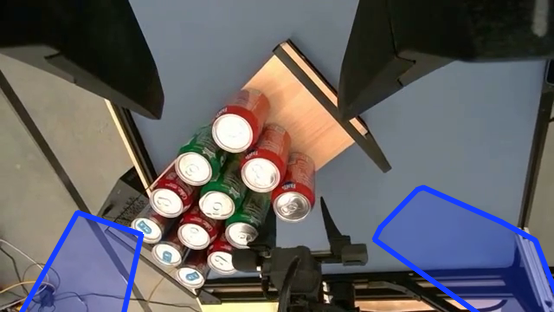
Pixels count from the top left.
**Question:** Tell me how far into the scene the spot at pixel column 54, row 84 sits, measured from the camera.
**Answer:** It's roughly 1568 mm from the lens.

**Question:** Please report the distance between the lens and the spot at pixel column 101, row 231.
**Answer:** Its depth is about 2093 mm.

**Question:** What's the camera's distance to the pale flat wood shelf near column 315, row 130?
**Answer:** Maybe 477 mm.

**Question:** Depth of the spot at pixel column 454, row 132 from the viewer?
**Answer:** Close to 488 mm.

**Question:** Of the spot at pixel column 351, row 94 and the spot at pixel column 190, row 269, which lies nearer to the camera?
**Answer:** The closer one is the spot at pixel column 351, row 94.

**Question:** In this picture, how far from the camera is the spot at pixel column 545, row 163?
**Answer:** 515 mm from the camera.

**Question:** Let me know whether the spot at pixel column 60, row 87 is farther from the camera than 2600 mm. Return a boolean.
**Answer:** false

